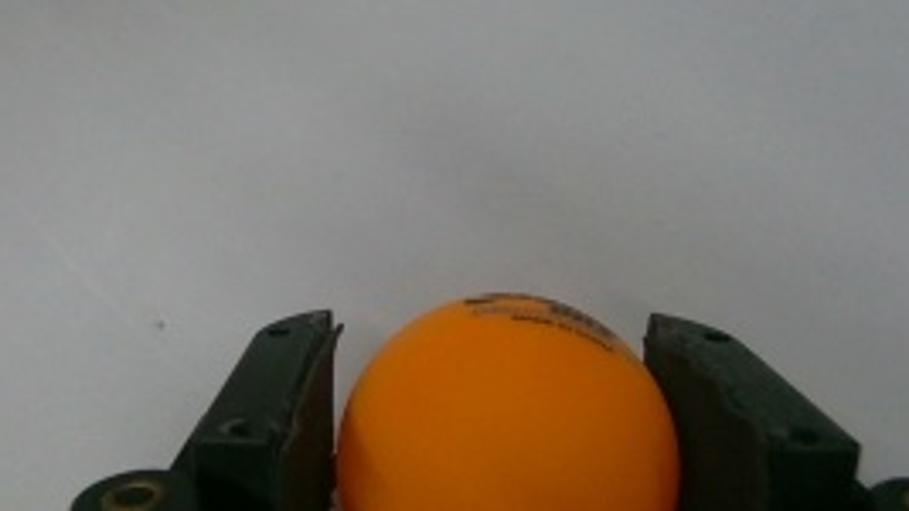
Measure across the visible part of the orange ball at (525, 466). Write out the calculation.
True span ≈ 3.4 cm
Endpoints: (338, 466), (675, 466)
Span in pixels = 675 − 338 = 337 px
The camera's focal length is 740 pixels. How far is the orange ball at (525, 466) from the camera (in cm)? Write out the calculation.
Depth = focal length × true span / span in pixels = 740 × 3.4 / 337 = 7.5 cm
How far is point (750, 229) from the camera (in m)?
0.125
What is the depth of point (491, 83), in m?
0.145
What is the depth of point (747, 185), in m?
0.129
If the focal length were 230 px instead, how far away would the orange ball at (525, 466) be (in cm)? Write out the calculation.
Depth = focal length × true span / span in pixels = 230 × 3.4 / 337 = 2.3 cm
